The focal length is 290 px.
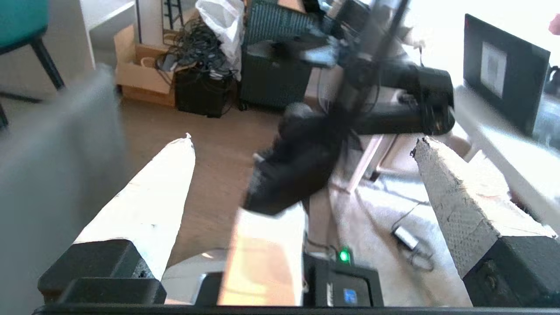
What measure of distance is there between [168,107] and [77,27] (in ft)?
2.122

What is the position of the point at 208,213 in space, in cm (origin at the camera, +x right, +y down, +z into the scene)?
(-31.7, 23.2, 126.0)

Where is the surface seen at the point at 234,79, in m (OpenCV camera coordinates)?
(-0.281, -0.501, 1.774)

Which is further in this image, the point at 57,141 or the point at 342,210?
the point at 342,210

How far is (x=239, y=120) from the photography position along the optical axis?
189.0cm

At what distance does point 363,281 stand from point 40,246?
1.620 ft

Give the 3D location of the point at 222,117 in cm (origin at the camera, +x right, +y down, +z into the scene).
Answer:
(-37.6, -28.1, 185.8)

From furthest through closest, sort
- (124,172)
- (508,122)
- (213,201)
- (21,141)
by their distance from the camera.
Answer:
1. (213,201)
2. (508,122)
3. (124,172)
4. (21,141)

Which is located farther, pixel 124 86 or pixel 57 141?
pixel 124 86

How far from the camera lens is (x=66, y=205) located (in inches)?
12.90

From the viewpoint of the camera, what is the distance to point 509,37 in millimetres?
648

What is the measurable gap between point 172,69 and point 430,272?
1702 millimetres

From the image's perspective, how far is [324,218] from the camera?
137.9 centimetres

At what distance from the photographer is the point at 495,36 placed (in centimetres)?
69.6

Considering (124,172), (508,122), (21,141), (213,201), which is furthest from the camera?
(213,201)

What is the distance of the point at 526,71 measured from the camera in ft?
2.057

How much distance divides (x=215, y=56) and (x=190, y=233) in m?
1.056

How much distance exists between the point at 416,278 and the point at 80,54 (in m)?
1.802

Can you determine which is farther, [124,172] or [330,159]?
[124,172]

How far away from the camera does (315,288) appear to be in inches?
19.85

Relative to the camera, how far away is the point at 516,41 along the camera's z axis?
63.5cm

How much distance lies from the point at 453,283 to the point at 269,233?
4.338 ft

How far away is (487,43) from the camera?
734 millimetres
